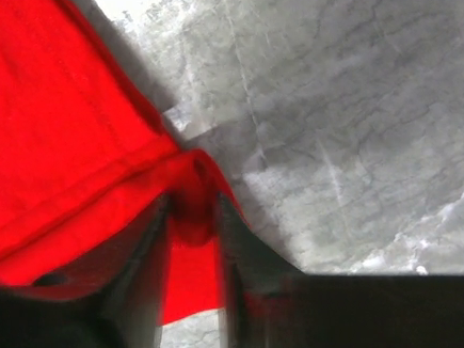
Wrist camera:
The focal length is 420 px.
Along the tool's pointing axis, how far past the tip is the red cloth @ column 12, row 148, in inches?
1.1 inches
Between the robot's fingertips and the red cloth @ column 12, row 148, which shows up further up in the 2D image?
the red cloth @ column 12, row 148
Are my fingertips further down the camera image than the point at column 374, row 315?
no
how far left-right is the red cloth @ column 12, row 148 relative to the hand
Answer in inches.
left 2.9 inches
